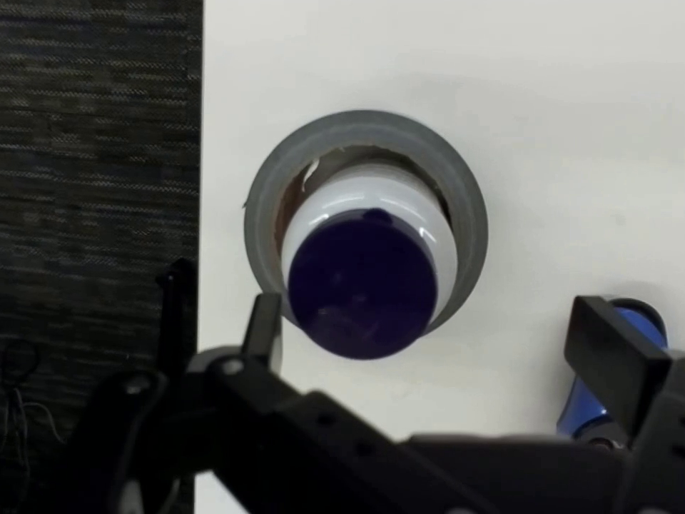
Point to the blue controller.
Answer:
[584, 407]

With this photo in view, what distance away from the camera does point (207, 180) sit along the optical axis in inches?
10.80

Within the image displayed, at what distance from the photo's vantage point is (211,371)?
0.367ft

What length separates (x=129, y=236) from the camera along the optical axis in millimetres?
1127

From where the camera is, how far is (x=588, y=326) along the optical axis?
151 mm

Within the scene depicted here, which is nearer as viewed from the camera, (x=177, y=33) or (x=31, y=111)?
(x=177, y=33)

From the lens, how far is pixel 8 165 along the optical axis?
111.4 cm

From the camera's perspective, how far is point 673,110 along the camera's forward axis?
0.24 meters

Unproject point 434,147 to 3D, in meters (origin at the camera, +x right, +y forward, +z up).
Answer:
(0.037, 0.212, 0.044)

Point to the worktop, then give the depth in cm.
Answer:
[587, 143], 24.8 cm

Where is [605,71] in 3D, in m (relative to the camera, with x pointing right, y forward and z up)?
(0.119, 0.240, 0.084)

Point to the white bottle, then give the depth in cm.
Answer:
(366, 278), 14.7 cm

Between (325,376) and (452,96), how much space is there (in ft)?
0.53

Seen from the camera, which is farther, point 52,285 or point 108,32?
point 52,285

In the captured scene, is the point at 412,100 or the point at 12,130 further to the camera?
the point at 12,130

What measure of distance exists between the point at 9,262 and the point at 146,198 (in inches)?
14.60

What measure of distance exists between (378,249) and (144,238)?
3.527 feet

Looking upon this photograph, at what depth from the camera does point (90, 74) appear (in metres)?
1.05

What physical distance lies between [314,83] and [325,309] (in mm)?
146

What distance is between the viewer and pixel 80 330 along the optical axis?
118.7 centimetres
